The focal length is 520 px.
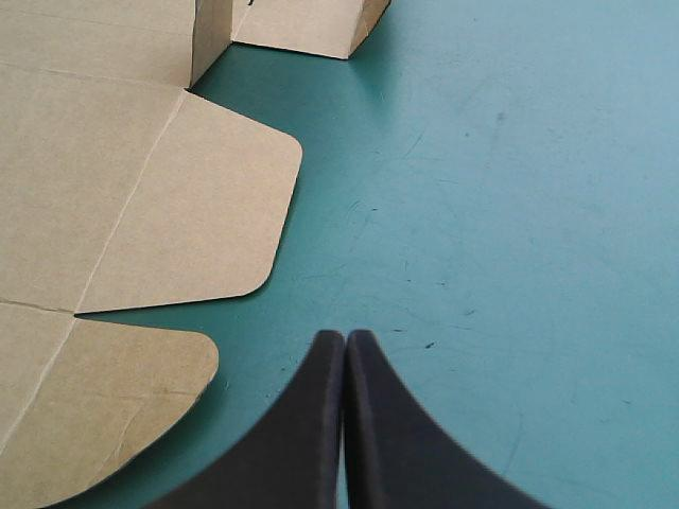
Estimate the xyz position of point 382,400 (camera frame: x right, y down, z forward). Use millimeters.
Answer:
(7, 28, 87)

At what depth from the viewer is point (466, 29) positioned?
1.606ft

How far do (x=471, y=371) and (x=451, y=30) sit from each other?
33.6cm

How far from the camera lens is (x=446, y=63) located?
0.45 m

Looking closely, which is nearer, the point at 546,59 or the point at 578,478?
the point at 578,478

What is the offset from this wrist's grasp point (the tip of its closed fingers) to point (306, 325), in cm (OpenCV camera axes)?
(-1.9, 2.0, 16.7)

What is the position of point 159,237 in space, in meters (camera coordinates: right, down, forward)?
(-0.109, 0.004, 0.320)

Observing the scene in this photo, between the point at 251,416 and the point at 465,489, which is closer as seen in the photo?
the point at 465,489

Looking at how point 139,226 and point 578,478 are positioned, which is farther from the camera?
point 139,226

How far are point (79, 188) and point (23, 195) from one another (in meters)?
0.03

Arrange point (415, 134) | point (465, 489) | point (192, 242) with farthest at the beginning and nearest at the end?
point (415, 134) > point (192, 242) > point (465, 489)

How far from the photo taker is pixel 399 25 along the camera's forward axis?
1.603 ft

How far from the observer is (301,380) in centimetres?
9.4

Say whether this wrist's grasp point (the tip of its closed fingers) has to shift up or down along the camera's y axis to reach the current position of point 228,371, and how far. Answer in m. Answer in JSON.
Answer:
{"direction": "down", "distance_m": 0.041}

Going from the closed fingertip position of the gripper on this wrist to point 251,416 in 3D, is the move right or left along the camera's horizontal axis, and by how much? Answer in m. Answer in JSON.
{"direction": "left", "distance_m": 0.043}

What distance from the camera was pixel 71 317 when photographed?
283mm

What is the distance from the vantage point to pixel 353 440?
0.299ft

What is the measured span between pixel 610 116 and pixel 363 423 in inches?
16.36

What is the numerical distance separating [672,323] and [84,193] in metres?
0.36

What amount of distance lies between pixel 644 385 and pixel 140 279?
0.28m

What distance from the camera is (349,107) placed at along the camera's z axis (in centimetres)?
41.2

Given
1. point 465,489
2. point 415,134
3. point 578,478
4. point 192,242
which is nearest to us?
point 465,489

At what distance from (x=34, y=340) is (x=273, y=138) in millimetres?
197

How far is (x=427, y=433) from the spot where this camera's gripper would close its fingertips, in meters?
0.04

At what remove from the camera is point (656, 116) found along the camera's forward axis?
42.1 cm

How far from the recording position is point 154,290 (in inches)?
11.67

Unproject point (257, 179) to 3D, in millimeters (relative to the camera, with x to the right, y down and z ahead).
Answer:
(-55, -34, 355)
